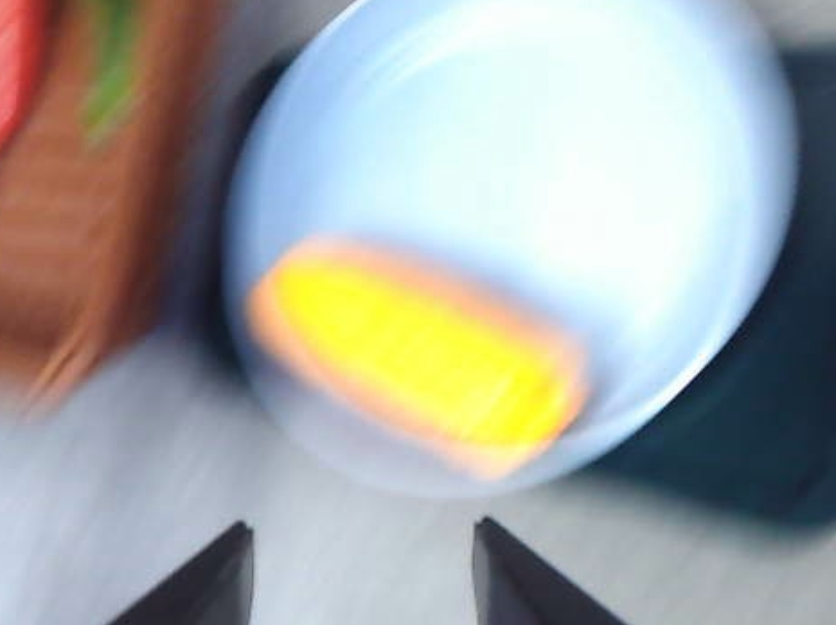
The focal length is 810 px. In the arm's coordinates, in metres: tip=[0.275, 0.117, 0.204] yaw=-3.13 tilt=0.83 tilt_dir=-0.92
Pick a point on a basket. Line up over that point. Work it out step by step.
Basket: pixel (24, 211)
Where the gripper would land: (651, 564)
Error right in the image ~ -0.308 m
Error up in the image ~ 0.185 m
Image right, in the arm's axes = (cos(yaw), sin(yaw)) = (cos(-3.13), sin(-3.13)) = (-1.000, -0.012)
Image up, in the arm's axes = (-sin(yaw), cos(yaw)) = (0.012, -1.000)
Move = error right * image right + error up * image up = -0.308 * (-1.000, -0.012) + 0.185 * (0.012, -1.000) = (0.310, -0.181) m
Goal = tip + move = (0.275, 0.117) + (0.310, -0.181) = (0.585, -0.064) m
Distance to move = sqrt(0.310**2 + (-0.181)**2) = 0.359 m
Lined up before the move (within 0.02 m)? 0.359 >= 0.02, so no
